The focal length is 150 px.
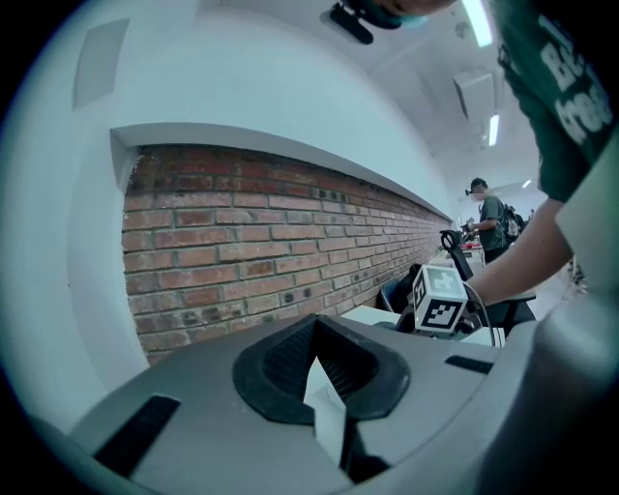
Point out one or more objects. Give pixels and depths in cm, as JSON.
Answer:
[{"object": "brick wall", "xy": [290, 232], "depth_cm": 53.8}]

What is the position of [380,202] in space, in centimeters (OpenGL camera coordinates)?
(47.5, 30.4, -93.6)

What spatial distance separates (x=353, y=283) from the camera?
2.285 feet

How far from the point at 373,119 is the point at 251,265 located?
3.871 feet

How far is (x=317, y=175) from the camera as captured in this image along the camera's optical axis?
639mm

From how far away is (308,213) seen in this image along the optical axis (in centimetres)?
59.0

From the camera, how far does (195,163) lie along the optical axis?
14.46 inches

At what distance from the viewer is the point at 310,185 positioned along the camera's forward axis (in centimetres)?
61.3

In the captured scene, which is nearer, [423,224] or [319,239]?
[319,239]

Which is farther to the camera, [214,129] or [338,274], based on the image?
[338,274]

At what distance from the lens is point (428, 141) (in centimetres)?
221.5

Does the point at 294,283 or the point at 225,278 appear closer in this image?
the point at 225,278

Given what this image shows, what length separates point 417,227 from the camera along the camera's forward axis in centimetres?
134.1

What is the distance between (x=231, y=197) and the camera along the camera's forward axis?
43.2 cm

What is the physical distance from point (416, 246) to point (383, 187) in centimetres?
77.7

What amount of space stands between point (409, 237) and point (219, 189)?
4.616 feet

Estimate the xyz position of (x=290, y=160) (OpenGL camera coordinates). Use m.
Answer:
(-0.090, 0.367, -0.564)

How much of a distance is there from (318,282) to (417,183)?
129.1cm
